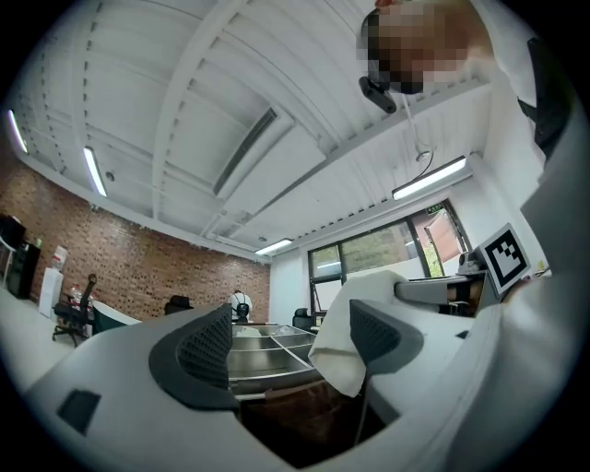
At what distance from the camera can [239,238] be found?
12.094ft

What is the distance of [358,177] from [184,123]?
250.7 centimetres

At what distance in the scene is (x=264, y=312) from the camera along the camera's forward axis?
386.6 centimetres

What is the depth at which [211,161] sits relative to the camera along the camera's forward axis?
5.394 ft

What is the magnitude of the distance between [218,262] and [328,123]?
376.7cm

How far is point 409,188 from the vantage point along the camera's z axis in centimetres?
153.9

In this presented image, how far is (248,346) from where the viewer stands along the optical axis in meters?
0.596

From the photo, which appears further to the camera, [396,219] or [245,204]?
[396,219]

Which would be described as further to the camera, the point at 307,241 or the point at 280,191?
the point at 307,241

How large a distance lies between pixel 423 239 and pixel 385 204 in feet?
3.541

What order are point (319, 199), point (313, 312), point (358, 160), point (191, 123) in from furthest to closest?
point (313, 312), point (319, 199), point (358, 160), point (191, 123)

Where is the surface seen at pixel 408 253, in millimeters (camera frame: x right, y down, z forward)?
(2338, 379, 2353)

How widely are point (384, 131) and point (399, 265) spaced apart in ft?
8.078

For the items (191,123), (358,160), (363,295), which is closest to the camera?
(363,295)

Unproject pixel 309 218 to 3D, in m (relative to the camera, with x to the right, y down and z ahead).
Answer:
(0.347, -0.354, 3.124)

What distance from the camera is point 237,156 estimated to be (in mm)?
1337

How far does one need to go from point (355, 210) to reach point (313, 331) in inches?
100.83

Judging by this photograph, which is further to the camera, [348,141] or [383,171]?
[383,171]

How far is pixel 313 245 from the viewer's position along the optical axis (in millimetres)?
3825

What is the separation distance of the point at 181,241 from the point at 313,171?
3.350 metres

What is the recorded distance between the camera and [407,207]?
7.668ft

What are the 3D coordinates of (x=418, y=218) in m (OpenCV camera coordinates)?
(2.654, -0.351, 2.363)

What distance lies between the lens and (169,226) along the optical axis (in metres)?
2.639
